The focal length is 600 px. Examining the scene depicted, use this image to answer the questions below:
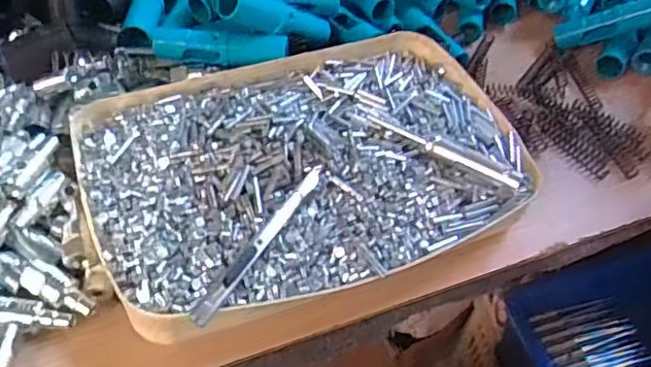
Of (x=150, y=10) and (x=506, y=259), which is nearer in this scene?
(x=506, y=259)

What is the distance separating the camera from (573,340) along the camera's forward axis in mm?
687

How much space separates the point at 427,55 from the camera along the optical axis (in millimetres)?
580

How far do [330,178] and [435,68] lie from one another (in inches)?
7.38

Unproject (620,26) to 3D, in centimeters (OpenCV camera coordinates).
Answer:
(31.1, -16.6, 63.5)

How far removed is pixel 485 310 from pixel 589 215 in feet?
1.193

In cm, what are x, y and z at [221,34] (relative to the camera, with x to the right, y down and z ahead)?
(-9.4, -13.5, 54.6)

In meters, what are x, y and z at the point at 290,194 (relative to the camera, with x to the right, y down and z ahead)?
(-0.024, 0.008, 0.426)

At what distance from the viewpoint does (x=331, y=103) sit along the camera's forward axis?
20.75 inches

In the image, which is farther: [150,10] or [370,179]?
[150,10]

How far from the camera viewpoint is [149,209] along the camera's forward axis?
16.30 inches

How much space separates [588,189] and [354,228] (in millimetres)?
241

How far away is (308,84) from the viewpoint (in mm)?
549

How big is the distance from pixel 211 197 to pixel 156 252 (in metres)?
0.054

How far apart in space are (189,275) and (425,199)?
18.5 cm

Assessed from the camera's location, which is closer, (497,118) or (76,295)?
(76,295)

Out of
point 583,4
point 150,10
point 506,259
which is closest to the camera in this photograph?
point 506,259

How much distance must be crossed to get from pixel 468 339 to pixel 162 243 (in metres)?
0.621

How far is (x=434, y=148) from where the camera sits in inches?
18.59

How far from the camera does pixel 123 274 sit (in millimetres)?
382

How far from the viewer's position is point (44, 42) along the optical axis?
511 mm

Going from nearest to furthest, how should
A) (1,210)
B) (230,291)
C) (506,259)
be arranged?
(230,291) → (1,210) → (506,259)

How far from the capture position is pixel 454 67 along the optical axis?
55.4cm
